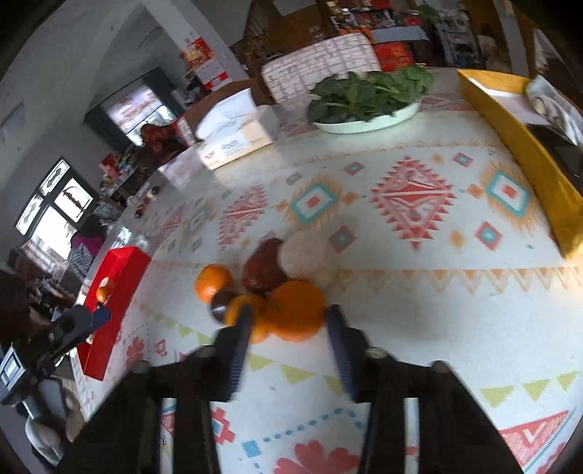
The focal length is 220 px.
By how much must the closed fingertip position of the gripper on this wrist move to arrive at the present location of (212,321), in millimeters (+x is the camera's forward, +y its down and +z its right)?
(51, 24, -66)

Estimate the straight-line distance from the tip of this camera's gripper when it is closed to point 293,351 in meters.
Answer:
0.028

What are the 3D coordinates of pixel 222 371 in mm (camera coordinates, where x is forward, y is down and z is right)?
(70, 43, -24)

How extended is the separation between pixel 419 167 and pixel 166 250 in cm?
34.3

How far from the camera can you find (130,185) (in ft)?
10.786

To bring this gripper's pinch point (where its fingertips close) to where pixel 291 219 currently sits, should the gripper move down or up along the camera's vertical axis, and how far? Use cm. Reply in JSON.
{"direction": "up", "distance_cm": 6.6}

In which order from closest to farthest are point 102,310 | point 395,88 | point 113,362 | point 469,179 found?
point 469,179 → point 102,310 → point 395,88 → point 113,362

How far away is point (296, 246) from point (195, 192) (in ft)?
1.049

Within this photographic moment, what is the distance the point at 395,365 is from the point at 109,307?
0.362m

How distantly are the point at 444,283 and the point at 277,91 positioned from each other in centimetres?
84.1

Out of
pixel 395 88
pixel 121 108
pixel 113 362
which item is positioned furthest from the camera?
pixel 121 108

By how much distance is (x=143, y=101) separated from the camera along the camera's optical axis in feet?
13.187

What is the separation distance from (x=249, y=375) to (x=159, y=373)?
0.084m

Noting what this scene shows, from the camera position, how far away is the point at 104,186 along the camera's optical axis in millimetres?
3355

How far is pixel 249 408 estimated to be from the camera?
12.0 cm

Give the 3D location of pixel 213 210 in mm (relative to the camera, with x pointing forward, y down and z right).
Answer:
(297, -58, -104)

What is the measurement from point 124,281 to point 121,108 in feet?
20.645

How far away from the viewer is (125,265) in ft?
0.918

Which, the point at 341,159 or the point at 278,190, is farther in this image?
the point at 278,190

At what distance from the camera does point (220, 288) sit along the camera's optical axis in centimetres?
17.0

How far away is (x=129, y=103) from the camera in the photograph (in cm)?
371.1

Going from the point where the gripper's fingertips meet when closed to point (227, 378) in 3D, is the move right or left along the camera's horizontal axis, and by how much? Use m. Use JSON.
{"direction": "left", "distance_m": 0.023}

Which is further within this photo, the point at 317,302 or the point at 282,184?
the point at 282,184

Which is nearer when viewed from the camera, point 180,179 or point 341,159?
point 341,159

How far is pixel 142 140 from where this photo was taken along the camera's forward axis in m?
2.809

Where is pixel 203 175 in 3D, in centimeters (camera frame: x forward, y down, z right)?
(41.7, -15.6, -17.3)

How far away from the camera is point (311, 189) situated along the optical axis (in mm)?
218
